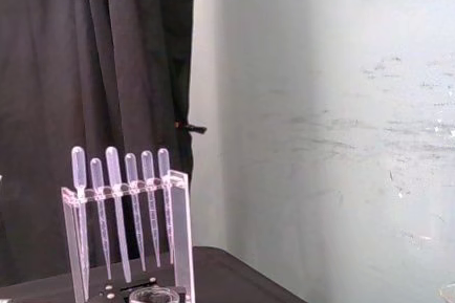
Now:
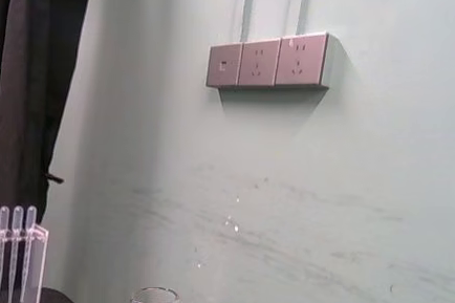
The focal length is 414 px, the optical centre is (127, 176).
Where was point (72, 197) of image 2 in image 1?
[221, 147]
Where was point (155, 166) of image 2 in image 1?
[314, 82]
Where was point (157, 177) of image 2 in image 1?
[319, 95]
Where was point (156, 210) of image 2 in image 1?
[325, 136]
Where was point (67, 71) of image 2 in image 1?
[186, 3]
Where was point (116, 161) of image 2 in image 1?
[263, 92]
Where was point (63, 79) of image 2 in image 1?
[183, 13]
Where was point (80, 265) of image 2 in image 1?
[243, 219]
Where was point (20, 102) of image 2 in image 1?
[136, 44]
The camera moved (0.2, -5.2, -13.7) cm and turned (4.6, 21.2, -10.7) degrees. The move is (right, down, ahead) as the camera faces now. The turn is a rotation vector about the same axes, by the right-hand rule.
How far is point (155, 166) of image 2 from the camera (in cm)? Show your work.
Same point in image 1: (314, 82)
Lens distortion: small
Without the rotation = (314, 82) rotated by (-4.6, -21.2, 10.7) degrees = (159, 143)
Disparity in y = 143 - 166 = -23 px
Pixels from centre = 143 - 176 = -33 px
Depth = (focal length * move down - pixels from centre * move ahead) / disparity = (414 * (-5.2) - (-33) * (-13.7)) / (-23) = (-2152.8 - 452.1) / (-23) = -2604.9 / (-23) = 113.3 cm
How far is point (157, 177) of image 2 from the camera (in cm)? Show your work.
Same point in image 1: (319, 95)
Lens distortion: small
Without the rotation = (319, 95) rotated by (-4.6, -21.2, 10.7) degrees = (161, 155)
Disparity in y = 155 - 177 = -22 px
Pixels from centre = 155 - 176 = -21 px
Depth = (focal length * move down - pixels from centre * move ahead) / disparity = (414 * (-5.2) - (-21) * (-13.7)) / (-22) = (-2152.8 - 287.7) / (-22) = -2440.5 / (-22) = 110.9 cm
